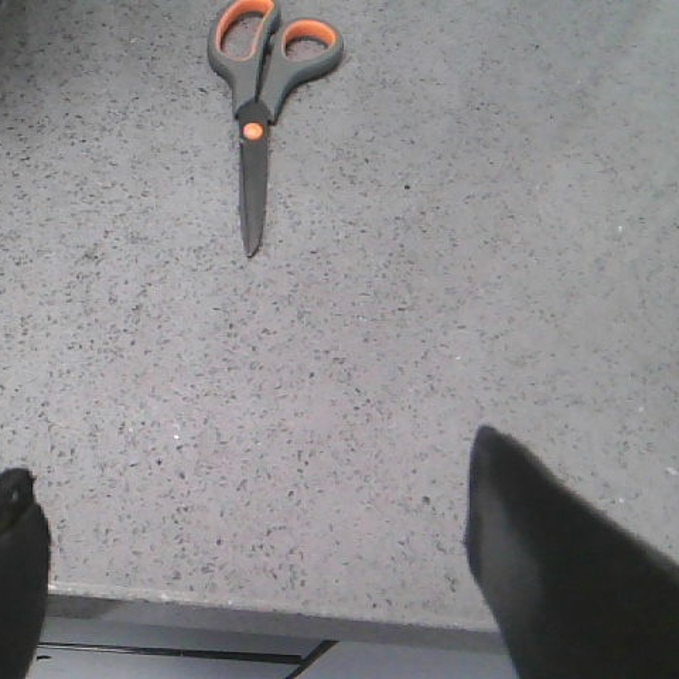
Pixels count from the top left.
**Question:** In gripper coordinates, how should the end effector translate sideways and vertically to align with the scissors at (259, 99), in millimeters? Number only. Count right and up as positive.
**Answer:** [1, 51]

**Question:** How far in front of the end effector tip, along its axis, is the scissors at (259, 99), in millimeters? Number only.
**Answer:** 303

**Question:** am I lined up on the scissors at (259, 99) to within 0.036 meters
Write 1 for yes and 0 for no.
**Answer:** 0

